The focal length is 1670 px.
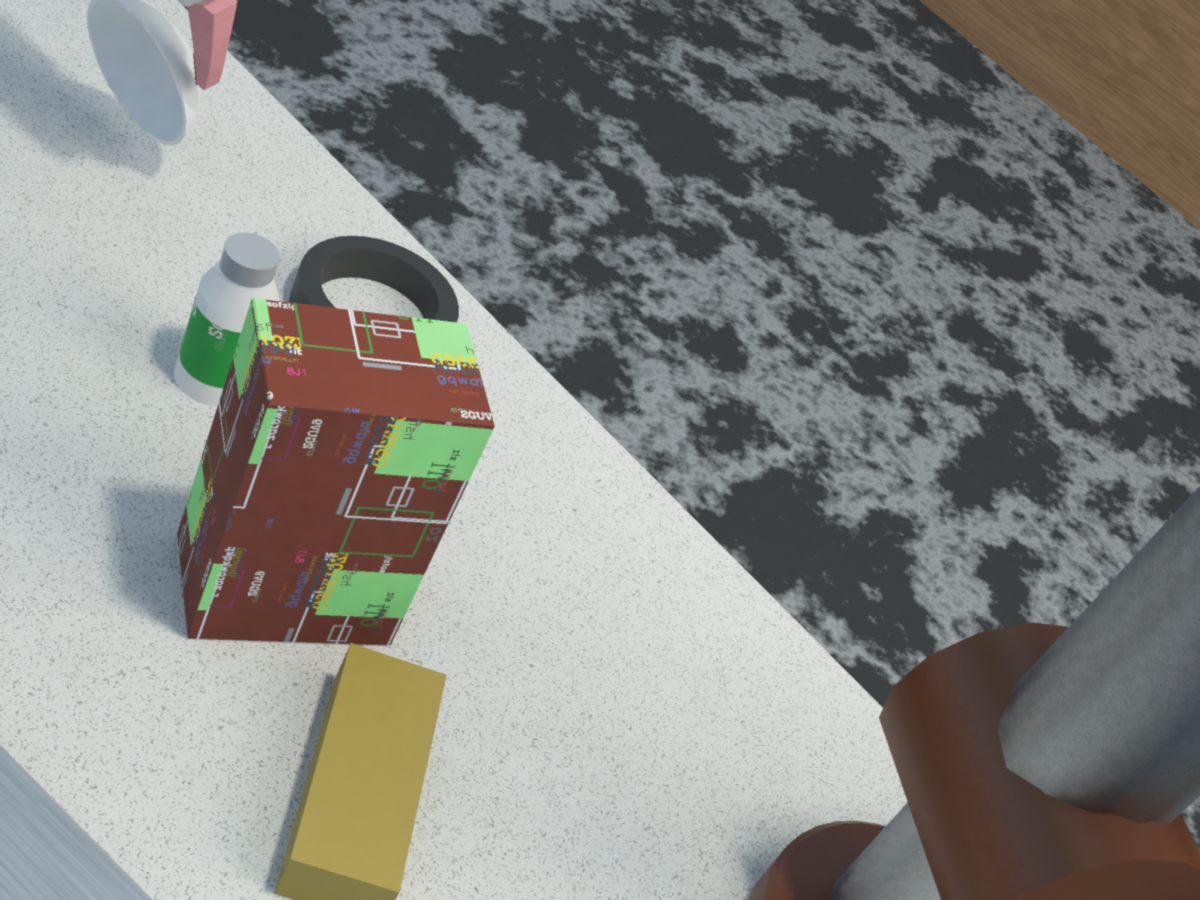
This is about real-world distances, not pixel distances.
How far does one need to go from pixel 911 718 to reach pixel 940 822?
51 millimetres

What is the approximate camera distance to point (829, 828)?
0.855 meters

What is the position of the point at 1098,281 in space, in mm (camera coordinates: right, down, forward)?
(893, -302, 3001)

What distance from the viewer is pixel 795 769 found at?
92.2cm

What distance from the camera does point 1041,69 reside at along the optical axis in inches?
135.30

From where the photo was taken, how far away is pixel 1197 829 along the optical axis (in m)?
2.093

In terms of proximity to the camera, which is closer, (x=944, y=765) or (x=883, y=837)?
(x=944, y=765)

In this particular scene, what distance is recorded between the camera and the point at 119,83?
1069 mm

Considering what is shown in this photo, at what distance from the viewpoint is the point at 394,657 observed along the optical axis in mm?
832

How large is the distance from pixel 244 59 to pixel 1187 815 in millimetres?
1677

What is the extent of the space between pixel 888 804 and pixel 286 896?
350mm

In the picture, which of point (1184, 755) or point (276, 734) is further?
point (276, 734)

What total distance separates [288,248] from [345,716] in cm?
38.2

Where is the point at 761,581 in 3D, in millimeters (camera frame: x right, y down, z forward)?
(203, 166, 2108)

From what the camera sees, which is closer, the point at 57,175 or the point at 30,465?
the point at 30,465

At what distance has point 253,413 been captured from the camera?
746 millimetres

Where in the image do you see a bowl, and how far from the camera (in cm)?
(145, 66), 106.6 cm

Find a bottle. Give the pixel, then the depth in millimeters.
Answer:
[224,314], 902 millimeters

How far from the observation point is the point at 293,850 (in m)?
0.736
